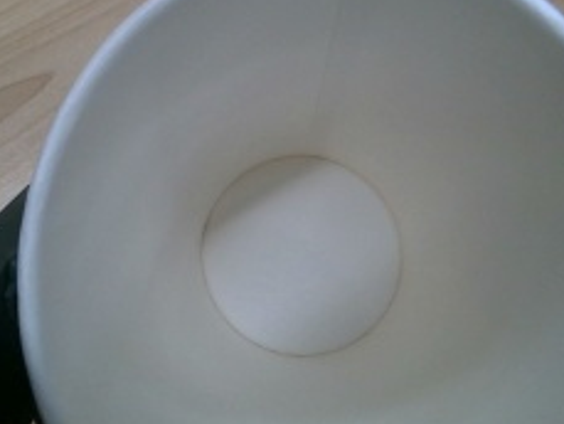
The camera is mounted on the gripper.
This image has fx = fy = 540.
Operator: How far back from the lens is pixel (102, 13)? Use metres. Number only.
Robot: 0.154
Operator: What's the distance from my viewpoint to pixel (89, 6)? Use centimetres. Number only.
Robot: 15.4
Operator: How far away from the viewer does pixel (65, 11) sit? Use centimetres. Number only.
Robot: 15.3
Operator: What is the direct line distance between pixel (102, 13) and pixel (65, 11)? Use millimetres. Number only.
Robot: 11
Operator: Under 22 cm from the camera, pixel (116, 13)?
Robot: Yep
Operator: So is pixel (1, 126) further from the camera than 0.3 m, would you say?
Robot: Nope
